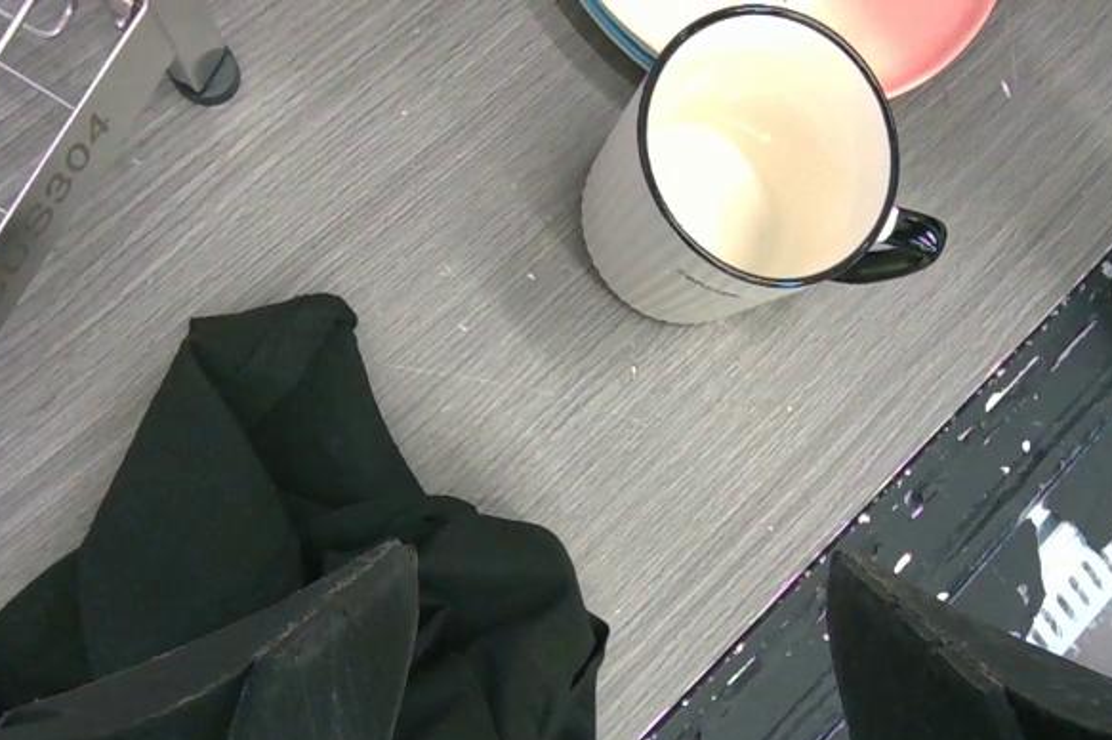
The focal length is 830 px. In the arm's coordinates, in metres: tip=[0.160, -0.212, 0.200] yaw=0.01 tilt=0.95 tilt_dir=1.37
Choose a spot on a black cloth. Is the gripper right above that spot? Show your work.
Black cloth: pixel (266, 485)
Where the gripper would land: (514, 532)
Gap right in the picture ≈ -0.078 m
Gap up in the picture ≈ 0.016 m
Picture right, in the arm's axes = (cos(yaw), sin(yaw)) = (cos(0.01), sin(0.01)) = (1.000, 0.010)
Picture up, in the arm's axes = (-sin(yaw), cos(yaw)) = (-0.010, 1.000)
Move = gap right × picture right + gap up × picture up = -0.078 × (1.000, 0.010) + 0.016 × (-0.010, 1.000) = (-0.078, 0.015) m
Target = tip + move = (0.160, -0.212) + (-0.078, 0.015) = (0.082, -0.197) m
Length of the move = √((-0.078)² + 0.015²) = 0.079 m
Lined up (within 0.02 m)? 0.079 ≥ 0.02, so no
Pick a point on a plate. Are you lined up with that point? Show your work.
Plate: pixel (916, 42)
Where the gripper would land: (514, 532)
Gap right in the picture ≈ 0.168 m
Gap up in the picture ≈ 0.201 m
Picture right, in the arm's axes = (cos(yaw), sin(yaw)) = (cos(0.01), sin(0.01)) = (1.000, 0.010)
Picture up, in the arm's axes = (-sin(yaw), cos(yaw)) = (-0.010, 1.000)
Move = gap right × picture right + gap up × picture up = 0.168 × (1.000, 0.010) + 0.201 × (-0.010, 1.000) = (0.166, 0.203) m
Target = tip + move = (0.160, -0.212) + (0.166, 0.203) = (0.326, -0.009) m
Length of the move = √(0.166² + 0.203²) = 0.262 m
Lined up (within 0.02 m)? 0.262 ≥ 0.02, so no
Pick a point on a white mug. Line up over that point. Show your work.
White mug: pixel (742, 210)
Where the gripper would land: (514, 532)
Gap right in the picture ≈ 0.087 m
Gap up in the picture ≈ 0.121 m
Picture right, in the arm's axes = (cos(yaw), sin(yaw)) = (cos(0.01), sin(0.01)) = (1.000, 0.010)
Picture up, in the arm's axes = (-sin(yaw), cos(yaw)) = (-0.010, 1.000)
Move = gap right × picture right + gap up × picture up = 0.087 × (1.000, 0.010) + 0.121 × (-0.010, 1.000) = (0.086, 0.122) m
Target = tip + move = (0.160, -0.212) + (0.086, 0.122) = (0.246, -0.090) m
Length of the move = √(0.086² + 0.122²) = 0.149 m
Lined up before the move (within 0.02 m)? 0.149 ≥ 0.02, so no
